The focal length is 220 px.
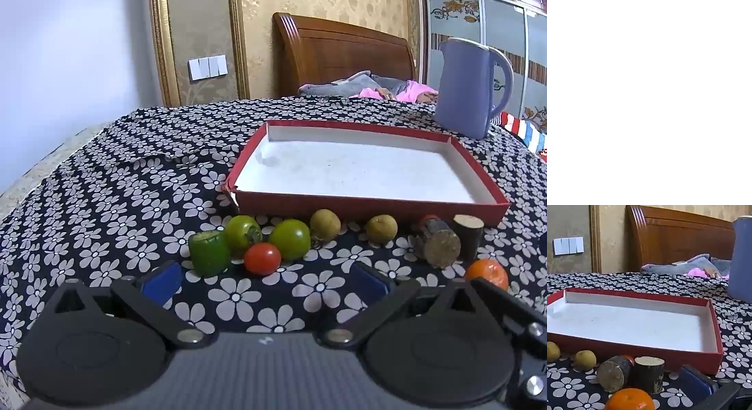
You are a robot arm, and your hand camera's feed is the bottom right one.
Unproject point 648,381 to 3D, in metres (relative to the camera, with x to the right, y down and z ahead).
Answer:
(0.000, 0.082, 0.232)

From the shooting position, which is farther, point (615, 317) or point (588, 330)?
point (615, 317)

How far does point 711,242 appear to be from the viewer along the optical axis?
185.4 cm

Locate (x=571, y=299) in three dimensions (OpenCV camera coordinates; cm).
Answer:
(-17.5, -1.9, 46.9)

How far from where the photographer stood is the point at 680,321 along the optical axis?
43.1cm

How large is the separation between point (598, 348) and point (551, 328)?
0.140 metres

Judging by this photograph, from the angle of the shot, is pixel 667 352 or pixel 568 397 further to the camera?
pixel 667 352

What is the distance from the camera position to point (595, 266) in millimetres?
1245

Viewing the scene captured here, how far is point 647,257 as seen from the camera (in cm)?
138.8

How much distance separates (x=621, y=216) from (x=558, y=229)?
17.43 inches

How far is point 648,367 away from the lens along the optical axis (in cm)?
23.3

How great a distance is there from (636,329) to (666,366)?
0.128 metres

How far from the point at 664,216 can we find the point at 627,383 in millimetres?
1476

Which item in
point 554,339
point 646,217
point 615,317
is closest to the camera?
point 554,339

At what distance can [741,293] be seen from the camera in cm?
56.7

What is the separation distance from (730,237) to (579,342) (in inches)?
86.98

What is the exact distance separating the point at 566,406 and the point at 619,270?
1260 millimetres

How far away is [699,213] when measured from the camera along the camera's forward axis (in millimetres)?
1825

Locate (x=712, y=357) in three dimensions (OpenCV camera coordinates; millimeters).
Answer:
(81, 61, 262)

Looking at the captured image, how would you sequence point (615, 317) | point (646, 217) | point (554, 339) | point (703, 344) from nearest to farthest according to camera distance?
point (554, 339) → point (703, 344) → point (615, 317) → point (646, 217)

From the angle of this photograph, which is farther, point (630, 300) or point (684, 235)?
point (684, 235)

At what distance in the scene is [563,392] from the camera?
8.42 inches

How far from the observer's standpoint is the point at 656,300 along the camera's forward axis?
453 mm
